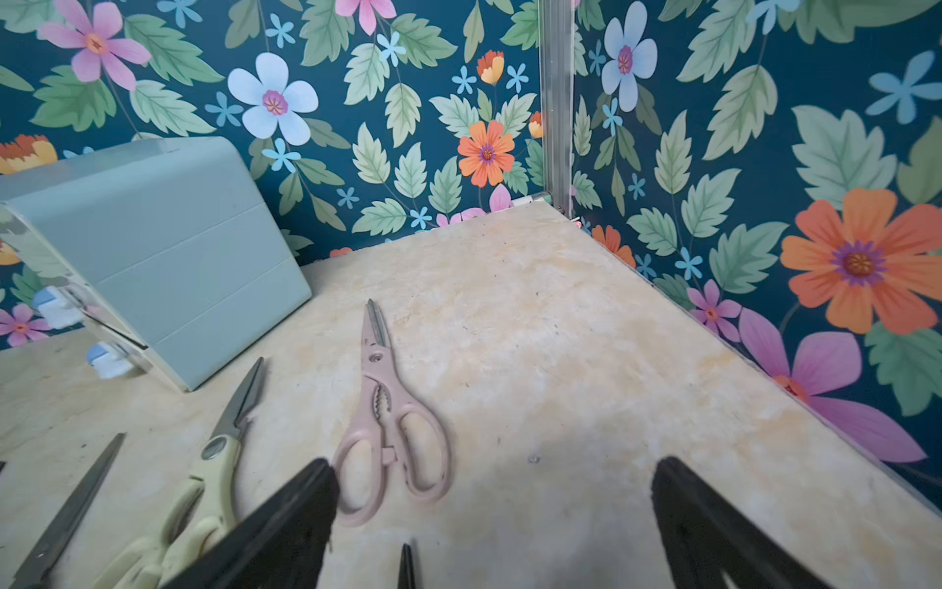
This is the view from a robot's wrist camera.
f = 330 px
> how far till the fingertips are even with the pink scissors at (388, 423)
About 11.4 centimetres
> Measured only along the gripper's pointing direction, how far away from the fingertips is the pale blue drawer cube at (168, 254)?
About 17.7 centimetres
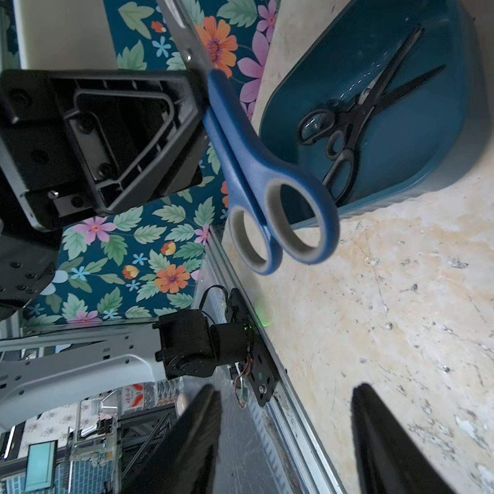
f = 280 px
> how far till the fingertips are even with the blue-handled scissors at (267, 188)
About 2.8 centimetres
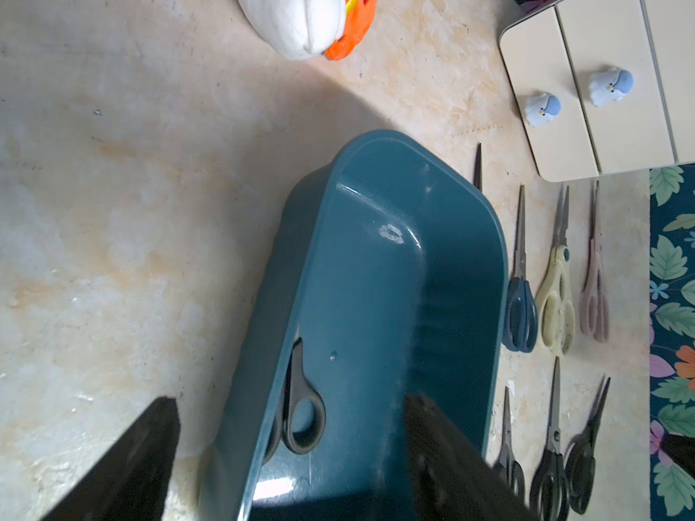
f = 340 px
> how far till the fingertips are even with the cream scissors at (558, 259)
About 27.5 centimetres
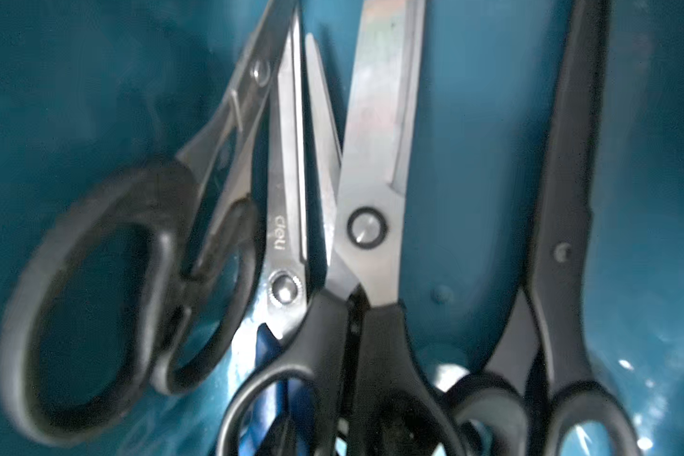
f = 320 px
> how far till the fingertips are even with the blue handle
About 0.7 centimetres
